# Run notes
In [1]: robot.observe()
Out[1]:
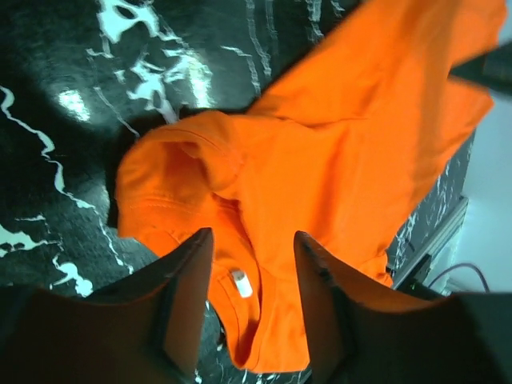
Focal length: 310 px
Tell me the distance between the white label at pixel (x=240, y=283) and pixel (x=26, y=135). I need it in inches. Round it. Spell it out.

Seven inches.

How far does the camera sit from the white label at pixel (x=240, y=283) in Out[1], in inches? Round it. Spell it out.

Ten inches.

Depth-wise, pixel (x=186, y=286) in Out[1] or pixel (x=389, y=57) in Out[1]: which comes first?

Pixel (x=186, y=286) in Out[1].

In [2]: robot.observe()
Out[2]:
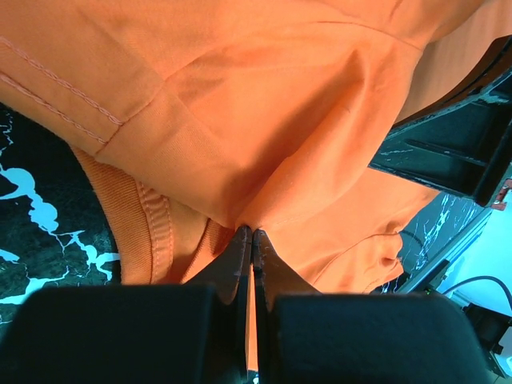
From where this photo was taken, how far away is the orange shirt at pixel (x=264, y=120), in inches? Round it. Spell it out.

Six inches.

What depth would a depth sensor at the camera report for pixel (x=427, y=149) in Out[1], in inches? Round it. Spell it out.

Eighteen inches.

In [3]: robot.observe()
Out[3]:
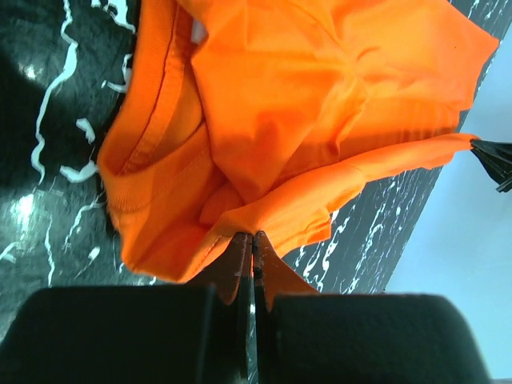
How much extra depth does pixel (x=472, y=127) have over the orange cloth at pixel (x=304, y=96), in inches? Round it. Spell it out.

Seventeen inches.

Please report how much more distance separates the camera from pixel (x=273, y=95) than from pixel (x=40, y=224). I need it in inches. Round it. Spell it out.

Two inches.

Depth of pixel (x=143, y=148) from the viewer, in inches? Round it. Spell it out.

Six inches.

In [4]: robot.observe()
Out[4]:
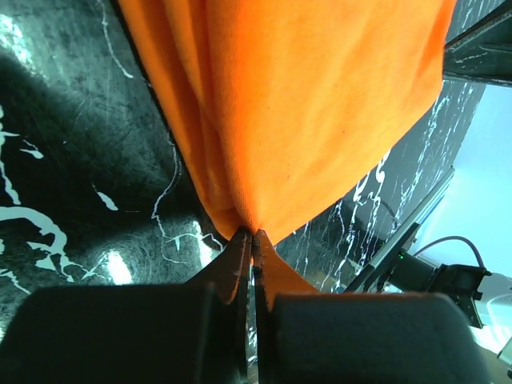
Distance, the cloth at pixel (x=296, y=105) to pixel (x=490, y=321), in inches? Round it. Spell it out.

Nineteen inches.

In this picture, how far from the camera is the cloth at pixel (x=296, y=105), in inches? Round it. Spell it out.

Six inches.

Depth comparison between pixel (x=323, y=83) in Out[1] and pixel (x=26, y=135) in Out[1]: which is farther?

Pixel (x=323, y=83) in Out[1].

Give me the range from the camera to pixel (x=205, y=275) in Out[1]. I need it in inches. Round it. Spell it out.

Five inches.

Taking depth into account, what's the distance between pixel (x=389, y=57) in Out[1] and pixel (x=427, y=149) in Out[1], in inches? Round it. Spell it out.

Eight inches.

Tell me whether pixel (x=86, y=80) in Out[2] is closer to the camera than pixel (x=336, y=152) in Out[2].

Yes.

